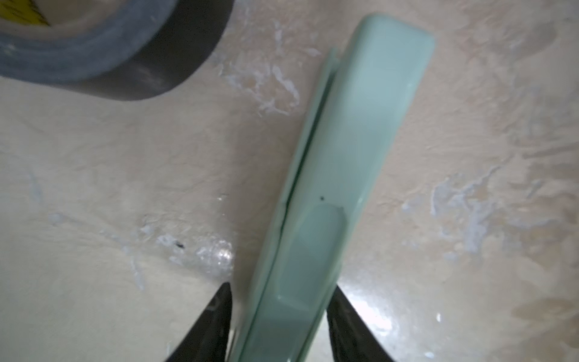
Give me the depth of the point at (84,75).
[a] 124 mm
[b] 252 mm
[c] 61 mm
[d] 30 mm
c
Is the point at (184,124) more distant from the camera than 40 mm?
[a] No
[b] Yes
b
Distance from the point at (102,246) to the point at (184,124)?
[a] 34 mm
[b] 73 mm
b
